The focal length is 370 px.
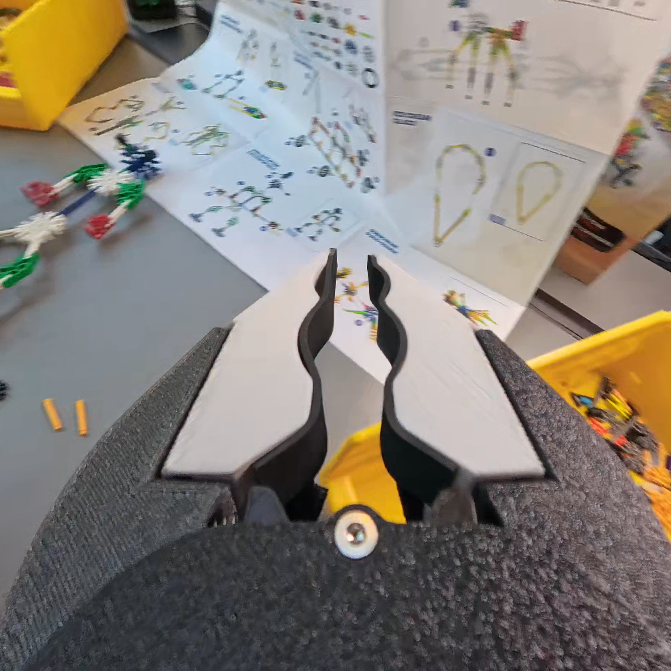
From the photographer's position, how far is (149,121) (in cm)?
44.3

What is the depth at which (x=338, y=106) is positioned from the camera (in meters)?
0.381

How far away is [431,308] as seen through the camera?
10.3 cm

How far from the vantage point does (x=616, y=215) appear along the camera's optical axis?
0.319 meters

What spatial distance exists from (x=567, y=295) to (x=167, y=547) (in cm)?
43.3

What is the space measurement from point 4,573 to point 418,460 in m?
0.288

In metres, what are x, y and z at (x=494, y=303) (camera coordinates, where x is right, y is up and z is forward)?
(0.155, 0.034, 0.351)

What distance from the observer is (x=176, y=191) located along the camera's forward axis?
1.303 feet

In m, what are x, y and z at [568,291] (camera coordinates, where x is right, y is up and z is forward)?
(0.253, 0.051, 0.386)

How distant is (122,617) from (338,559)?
0.026m

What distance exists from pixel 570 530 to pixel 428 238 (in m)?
0.344

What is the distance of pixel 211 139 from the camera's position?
44.0cm

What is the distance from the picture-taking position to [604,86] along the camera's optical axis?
0.650 feet

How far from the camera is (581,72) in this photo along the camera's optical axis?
200 millimetres

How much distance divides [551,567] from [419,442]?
0.026 m

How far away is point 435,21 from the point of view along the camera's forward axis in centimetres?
23.7

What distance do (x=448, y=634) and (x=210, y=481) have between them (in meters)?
0.041

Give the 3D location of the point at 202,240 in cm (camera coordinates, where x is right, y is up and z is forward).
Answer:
(-13.1, 9.8, 36.9)
